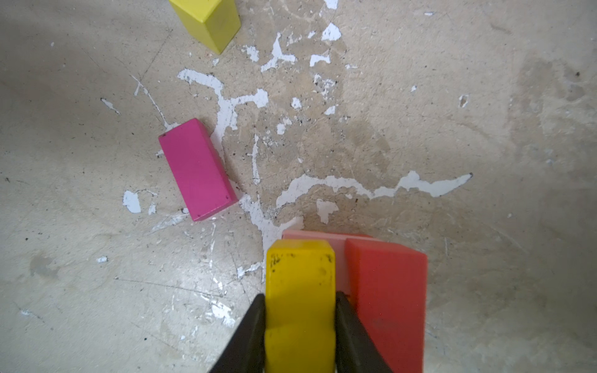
- Right or left — which way should the gripper go to back away from the red block at (387, 291)?
- Left.
- Which side should the gripper move toward to decrease its distance from the magenta brick at (196, 168)?
- Left.
- Along the camera's depth axis, is the magenta brick at (196, 168) closer or farther than the red block at (387, 291)?
- Farther.
- For the yellow block at (299, 274), the stationary target, which direction must the magenta brick at (196, 168) be moved horizontally in the image?
- Right.
- With respect to the camera, is the magenta brick at (196, 168) moved farther or closer when it's brought to the yellow block at (299, 274)?
- Closer.
- To place the magenta brick at (196, 168) at the yellow block at (299, 274), would a person move it down or up in the picture?
- Down.
